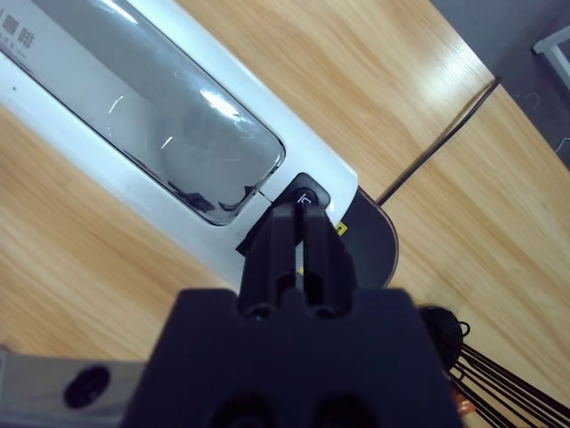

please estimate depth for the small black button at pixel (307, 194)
0.121 m.

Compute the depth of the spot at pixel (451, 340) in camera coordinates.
0.358 m.

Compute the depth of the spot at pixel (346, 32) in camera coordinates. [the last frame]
0.337 m.

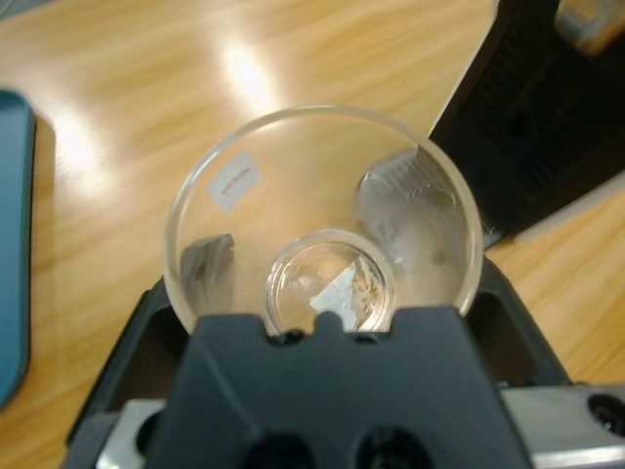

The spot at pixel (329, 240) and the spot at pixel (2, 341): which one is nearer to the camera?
The spot at pixel (329, 240).

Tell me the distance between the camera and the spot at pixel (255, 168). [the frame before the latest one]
0.117 m.

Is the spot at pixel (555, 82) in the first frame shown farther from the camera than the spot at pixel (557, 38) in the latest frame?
Yep.

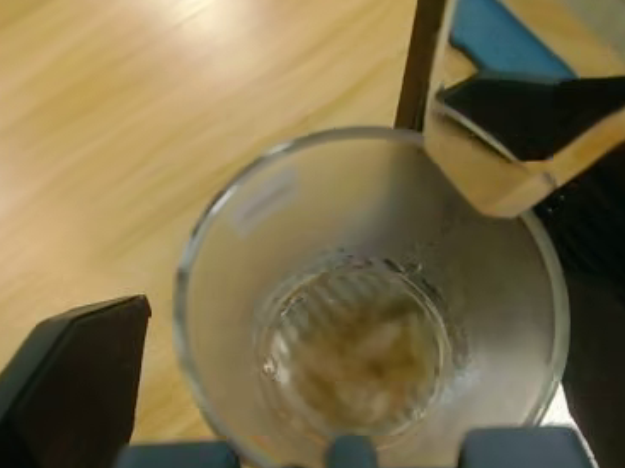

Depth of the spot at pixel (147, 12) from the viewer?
0.255 m.

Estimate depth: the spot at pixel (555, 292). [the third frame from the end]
0.418 m.

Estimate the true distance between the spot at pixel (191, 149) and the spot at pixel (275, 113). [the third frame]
0.039 m.

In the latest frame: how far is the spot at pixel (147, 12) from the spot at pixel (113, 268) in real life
0.121 m.

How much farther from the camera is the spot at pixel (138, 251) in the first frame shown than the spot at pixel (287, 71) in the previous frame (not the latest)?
0.062 m.

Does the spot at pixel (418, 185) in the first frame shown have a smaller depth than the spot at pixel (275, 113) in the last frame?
Nope.

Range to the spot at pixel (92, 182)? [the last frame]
0.224 m.

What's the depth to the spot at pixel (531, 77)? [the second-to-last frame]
0.128 m.

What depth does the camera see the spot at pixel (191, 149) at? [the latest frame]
0.229 m.

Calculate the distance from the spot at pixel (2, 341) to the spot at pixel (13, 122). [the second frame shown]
0.165 m.

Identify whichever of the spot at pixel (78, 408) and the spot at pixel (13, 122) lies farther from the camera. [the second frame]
The spot at pixel (13, 122).

